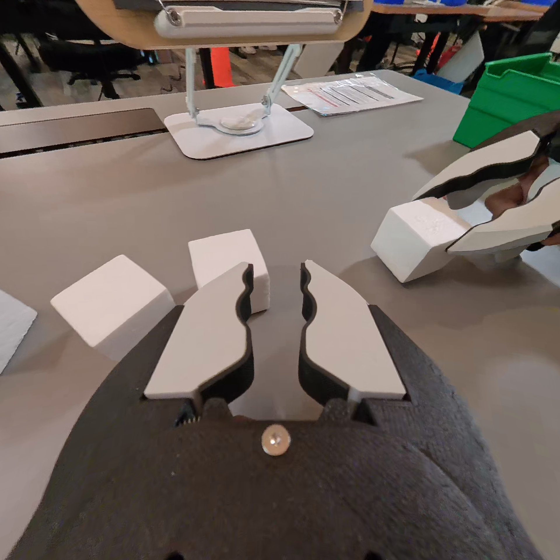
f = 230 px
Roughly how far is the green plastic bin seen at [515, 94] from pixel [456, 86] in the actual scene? 108.5 in
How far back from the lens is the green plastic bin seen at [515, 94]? 13.1 in
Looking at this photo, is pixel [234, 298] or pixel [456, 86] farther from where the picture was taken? pixel [456, 86]
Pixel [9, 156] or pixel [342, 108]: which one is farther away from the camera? pixel [342, 108]
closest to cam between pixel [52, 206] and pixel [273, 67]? pixel [52, 206]
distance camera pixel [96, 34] 46.8 in
